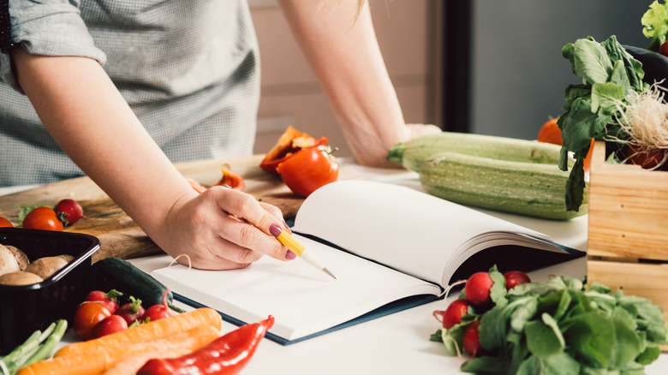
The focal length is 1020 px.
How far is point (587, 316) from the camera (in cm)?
67.9
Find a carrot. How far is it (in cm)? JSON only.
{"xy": [145, 331], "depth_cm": 73.6}
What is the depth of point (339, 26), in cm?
129.2
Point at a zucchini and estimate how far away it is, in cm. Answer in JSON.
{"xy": [473, 147], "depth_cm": 118.7}
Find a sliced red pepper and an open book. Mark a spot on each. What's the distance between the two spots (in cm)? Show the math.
Sliced red pepper: at (289, 148), depth ≈ 124.2 cm
Open book: at (364, 258), depth ≈ 92.4 cm
Gap across the image ≈ 14.0 cm
Depth gap = 124.2 − 92.4 = 31.8 cm
Total distance = √(gap across the image² + depth gap²) = √(14.0² + 31.8²) = 34.7 cm
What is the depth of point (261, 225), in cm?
88.0
